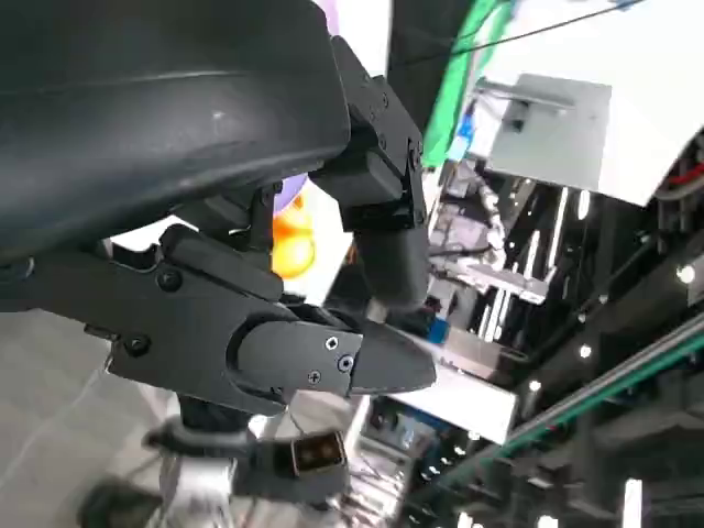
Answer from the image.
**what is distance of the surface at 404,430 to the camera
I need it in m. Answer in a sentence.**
The surface at 404,430 sits about 5.44 m away.

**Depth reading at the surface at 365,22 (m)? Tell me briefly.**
0.59 m from the camera.

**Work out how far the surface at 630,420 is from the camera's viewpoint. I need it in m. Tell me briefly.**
Around 3.43 m.

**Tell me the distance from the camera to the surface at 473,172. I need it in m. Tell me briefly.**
About 2.39 m from the camera.

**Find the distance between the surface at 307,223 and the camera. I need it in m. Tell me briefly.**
0.45 m or so.

